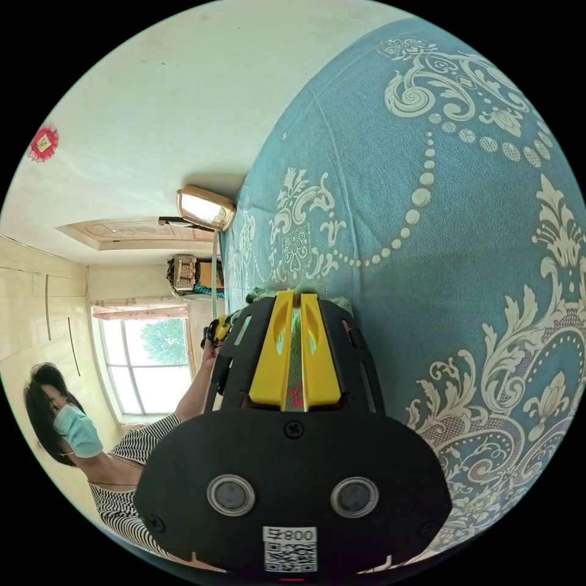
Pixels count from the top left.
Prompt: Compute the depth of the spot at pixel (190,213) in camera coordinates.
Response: Around 1061 mm

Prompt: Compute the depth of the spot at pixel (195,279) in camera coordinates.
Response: Around 2599 mm

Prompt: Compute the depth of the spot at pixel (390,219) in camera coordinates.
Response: Around 178 mm

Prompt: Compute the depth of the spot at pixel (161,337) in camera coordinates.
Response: Around 3129 mm

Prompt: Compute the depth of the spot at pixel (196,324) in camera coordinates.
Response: Around 3383 mm

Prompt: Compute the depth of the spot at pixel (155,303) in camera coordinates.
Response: Around 2876 mm

